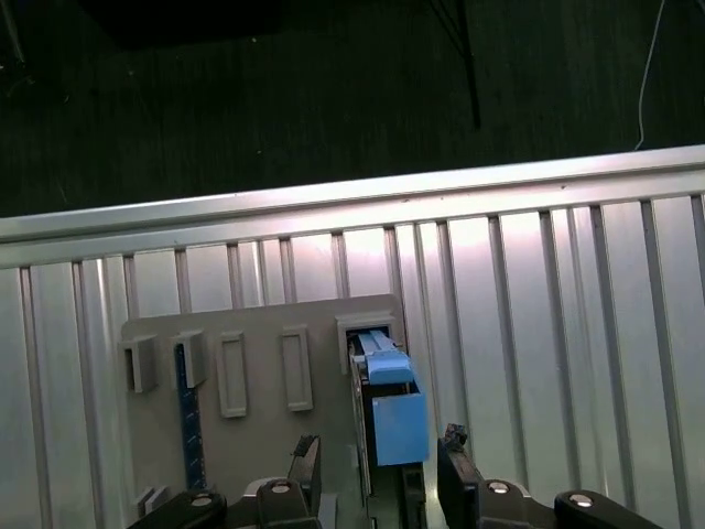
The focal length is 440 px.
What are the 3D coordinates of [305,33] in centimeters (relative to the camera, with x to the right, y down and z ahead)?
(-12.6, -63.1, 115.8)

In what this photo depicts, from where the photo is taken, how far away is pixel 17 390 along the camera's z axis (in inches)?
12.69

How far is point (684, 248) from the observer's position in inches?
13.08

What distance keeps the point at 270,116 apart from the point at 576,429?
3.452 ft

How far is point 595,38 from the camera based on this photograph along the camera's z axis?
1.180m

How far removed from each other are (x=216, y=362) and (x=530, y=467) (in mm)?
247

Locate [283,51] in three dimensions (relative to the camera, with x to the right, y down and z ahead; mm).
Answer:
(-184, -582, 1156)

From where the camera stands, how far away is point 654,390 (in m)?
0.329

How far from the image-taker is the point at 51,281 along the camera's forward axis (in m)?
0.324

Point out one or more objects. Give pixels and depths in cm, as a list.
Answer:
- slatted metal table [551, 332]: 33.0 cm
- disk [397, 423]: 17.0 cm
- grey holder [259, 322]: 31.8 cm

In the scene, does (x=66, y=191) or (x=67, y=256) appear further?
(x=66, y=191)

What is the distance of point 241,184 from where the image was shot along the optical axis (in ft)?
3.765

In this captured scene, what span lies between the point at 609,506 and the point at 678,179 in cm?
32.8

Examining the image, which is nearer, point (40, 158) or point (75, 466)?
point (75, 466)

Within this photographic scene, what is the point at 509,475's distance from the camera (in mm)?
326

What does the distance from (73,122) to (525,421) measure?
4.268 ft

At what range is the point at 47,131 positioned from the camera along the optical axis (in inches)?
45.14

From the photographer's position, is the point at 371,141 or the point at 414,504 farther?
the point at 371,141
